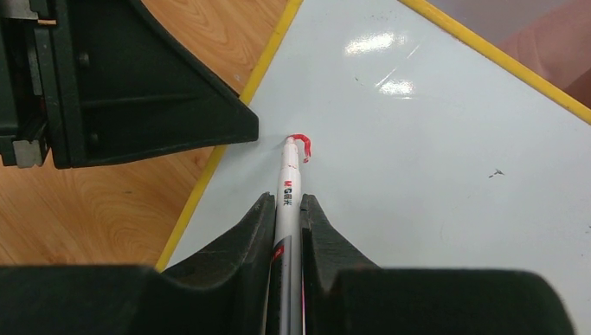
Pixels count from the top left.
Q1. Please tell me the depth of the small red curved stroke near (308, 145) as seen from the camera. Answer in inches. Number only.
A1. 7.5

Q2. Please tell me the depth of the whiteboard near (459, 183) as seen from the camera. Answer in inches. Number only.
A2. 7.8

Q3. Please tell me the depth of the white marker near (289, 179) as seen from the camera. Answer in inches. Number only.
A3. 6.0

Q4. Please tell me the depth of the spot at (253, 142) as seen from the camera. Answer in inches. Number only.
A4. 7.5

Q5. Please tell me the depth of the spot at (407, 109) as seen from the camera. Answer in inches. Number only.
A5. 7.1

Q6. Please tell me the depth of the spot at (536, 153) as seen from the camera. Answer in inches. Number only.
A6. 7.4

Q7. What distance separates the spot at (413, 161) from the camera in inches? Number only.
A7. 7.6

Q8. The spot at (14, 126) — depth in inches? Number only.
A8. 4.5

